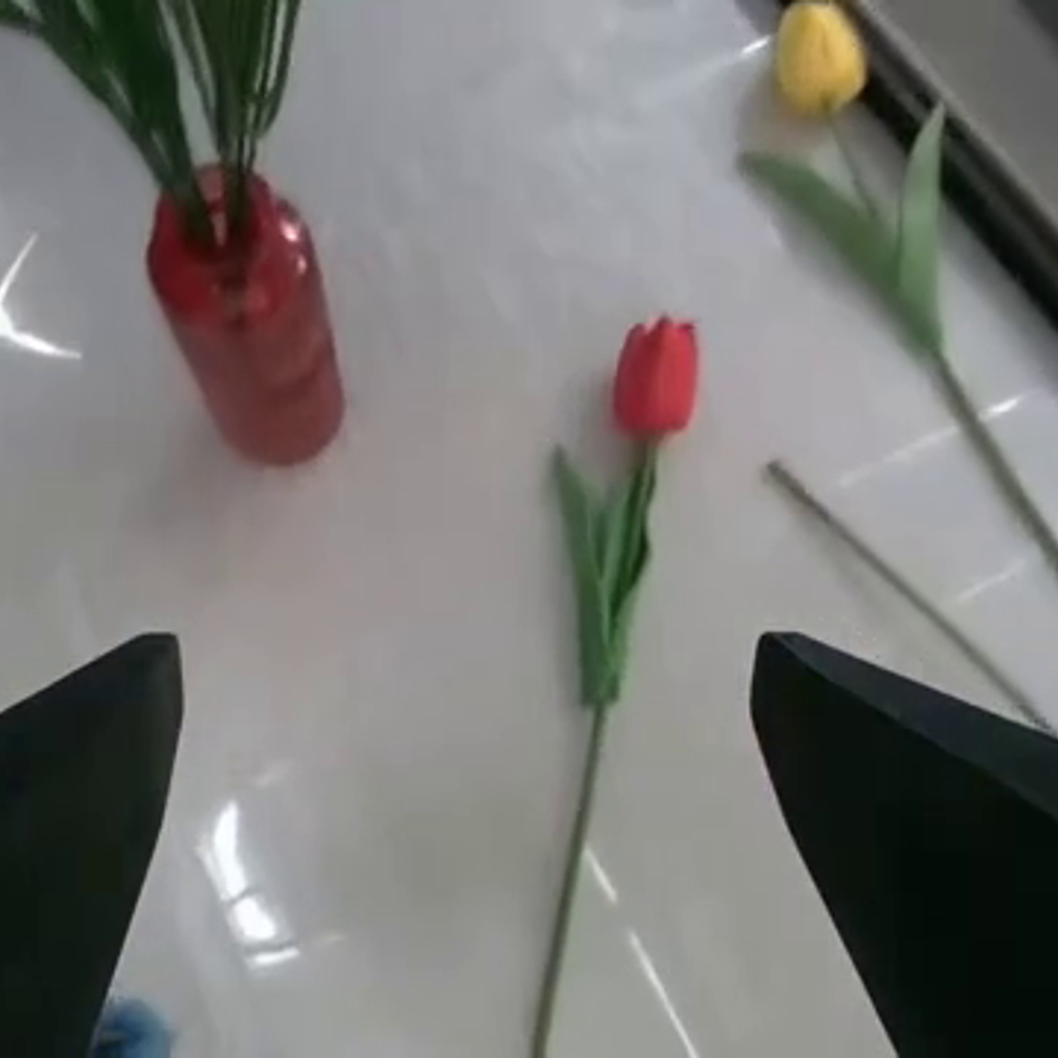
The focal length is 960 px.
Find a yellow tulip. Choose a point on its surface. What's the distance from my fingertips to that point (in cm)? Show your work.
Where the fingertips would meet: at (494, 683), depth ≈ 10.9 cm
Yellow tulip: at (815, 57), depth ≈ 40.8 cm
Forward = object depth − fingertip depth = 40.8 − 10.9 = 29.9 cm
Right of the fingertips ≈ 16.8 cm
Down from the fingertips ≈ -21.8 cm
Straight-line distance = √(forward² + right² + down²) = √(29.9² + 16.8² + (-21.8)²) = 40.6 cm
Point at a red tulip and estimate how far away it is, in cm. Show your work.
Pixel: (656, 377)
Edge pixels: (655, 321), (655, 439)
Span in pixels = 439 − 321 = 118 px
Actual span ≈ 4.6 cm
Distance = focal length × actual span ÷ span in pixels = 960 × 4.6 ÷ 118 = 37.4 cm
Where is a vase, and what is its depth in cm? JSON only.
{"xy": [251, 330], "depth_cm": 28.0}
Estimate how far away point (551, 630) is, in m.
0.364
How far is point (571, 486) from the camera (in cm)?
37.9
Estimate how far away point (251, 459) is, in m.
0.386
